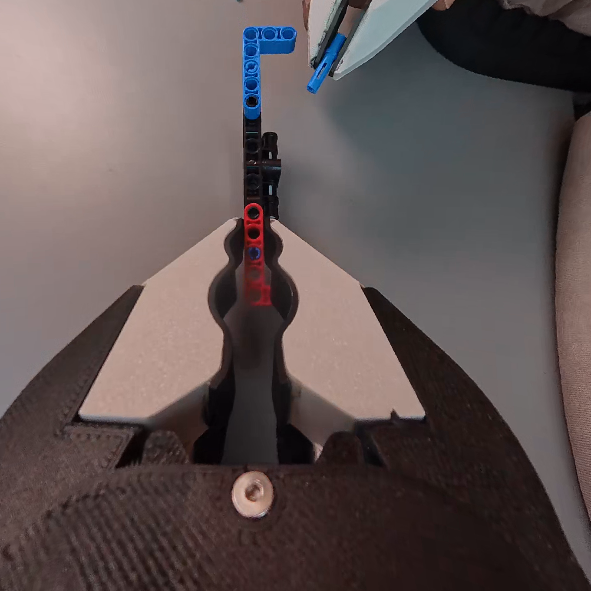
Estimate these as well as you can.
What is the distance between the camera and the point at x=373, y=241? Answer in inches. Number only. 7.5
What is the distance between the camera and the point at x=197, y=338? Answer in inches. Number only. 3.1
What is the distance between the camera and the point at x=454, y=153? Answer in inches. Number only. 8.9
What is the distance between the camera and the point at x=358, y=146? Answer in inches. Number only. 7.9
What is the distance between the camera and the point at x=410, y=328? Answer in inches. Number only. 3.5
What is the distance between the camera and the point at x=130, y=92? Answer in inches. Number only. 6.3
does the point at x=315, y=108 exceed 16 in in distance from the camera No
